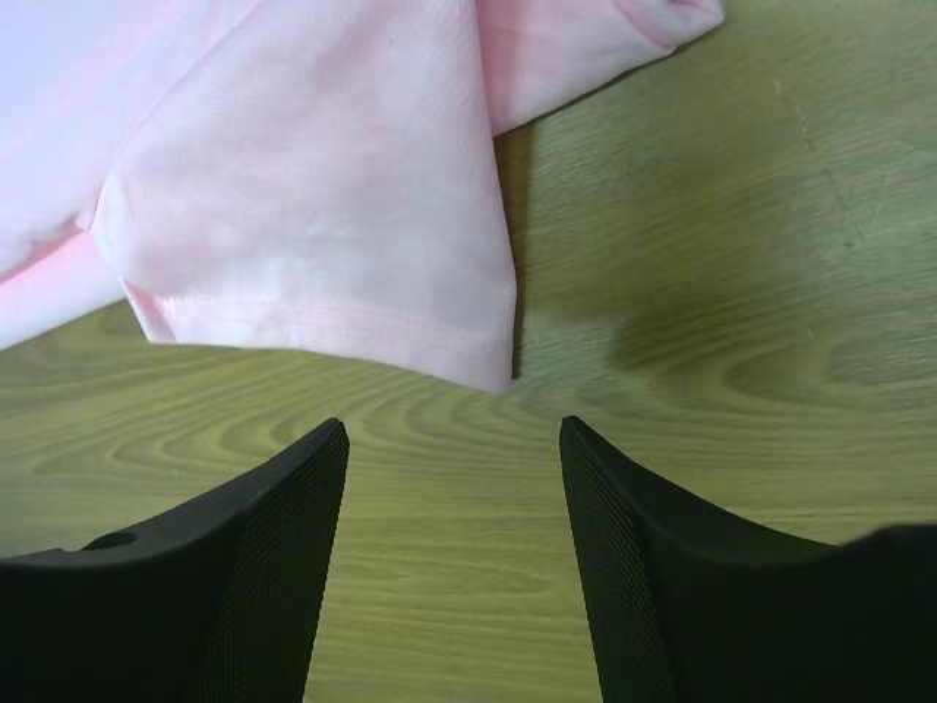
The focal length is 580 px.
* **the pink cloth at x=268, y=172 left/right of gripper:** left
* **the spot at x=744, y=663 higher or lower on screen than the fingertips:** lower
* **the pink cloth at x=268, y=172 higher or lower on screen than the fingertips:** higher
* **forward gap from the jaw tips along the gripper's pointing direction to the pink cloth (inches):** 2.6
